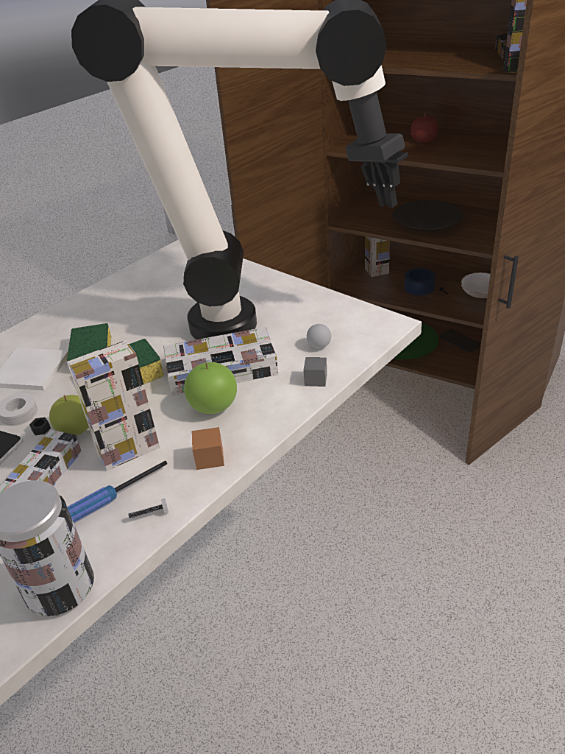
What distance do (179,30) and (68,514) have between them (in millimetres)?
651

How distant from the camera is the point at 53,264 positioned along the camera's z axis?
10.559ft

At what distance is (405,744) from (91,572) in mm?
920

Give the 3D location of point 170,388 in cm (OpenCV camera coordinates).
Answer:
(-18.5, 1.9, 110.1)

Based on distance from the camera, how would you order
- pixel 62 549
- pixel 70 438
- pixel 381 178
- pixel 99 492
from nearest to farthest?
pixel 62 549, pixel 99 492, pixel 70 438, pixel 381 178

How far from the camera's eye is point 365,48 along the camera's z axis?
0.906m

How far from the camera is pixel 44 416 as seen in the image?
3.503 ft

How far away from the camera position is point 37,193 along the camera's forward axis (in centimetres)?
397.0

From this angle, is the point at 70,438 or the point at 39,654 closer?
the point at 39,654

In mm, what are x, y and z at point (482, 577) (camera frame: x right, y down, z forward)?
(503, 504, 1680)

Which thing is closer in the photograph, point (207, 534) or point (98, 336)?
point (98, 336)

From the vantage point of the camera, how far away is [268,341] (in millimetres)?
1118

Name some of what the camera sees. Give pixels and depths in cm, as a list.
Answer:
- box [225,350]: 110.5 cm

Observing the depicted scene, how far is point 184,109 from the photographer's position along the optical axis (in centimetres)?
512.5

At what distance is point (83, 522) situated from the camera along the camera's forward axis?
88.6cm

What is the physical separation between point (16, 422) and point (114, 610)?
2.677 feet

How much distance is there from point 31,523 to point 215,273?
0.547 meters

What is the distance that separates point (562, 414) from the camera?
212.8cm
